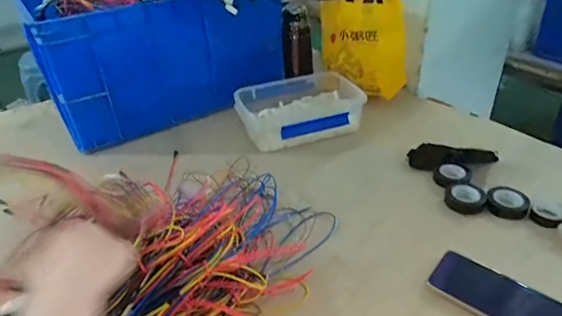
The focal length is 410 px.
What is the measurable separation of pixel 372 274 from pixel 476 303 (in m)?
0.130

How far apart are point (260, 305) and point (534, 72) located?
120.2 centimetres

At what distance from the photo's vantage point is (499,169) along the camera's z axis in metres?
0.739

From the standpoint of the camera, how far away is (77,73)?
0.779m

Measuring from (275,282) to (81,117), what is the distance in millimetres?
534

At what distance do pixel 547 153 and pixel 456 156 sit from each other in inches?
11.25

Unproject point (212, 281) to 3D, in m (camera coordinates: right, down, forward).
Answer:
(-0.083, 0.151, 0.497)

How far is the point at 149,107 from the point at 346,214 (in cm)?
51.5

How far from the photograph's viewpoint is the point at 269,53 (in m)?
0.964

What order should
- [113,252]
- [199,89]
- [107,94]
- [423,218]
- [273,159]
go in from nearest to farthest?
[113,252], [423,218], [273,159], [107,94], [199,89]

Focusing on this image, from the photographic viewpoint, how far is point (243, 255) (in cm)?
51.9

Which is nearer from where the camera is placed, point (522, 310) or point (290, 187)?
point (522, 310)

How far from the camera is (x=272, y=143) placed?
0.831m

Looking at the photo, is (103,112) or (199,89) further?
(199,89)

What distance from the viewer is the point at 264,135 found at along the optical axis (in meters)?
0.847

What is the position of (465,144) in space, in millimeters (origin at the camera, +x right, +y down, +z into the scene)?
(484, -35, 1067)

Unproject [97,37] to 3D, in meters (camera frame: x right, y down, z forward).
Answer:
(-0.347, -0.228, 0.770)

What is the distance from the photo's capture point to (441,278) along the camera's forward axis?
0.521 meters

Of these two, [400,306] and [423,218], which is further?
[423,218]

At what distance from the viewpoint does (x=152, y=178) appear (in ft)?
2.716

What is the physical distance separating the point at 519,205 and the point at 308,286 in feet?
1.211

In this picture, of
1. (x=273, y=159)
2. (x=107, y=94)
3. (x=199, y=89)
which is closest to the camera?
(x=273, y=159)

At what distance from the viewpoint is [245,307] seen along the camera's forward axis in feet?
1.657
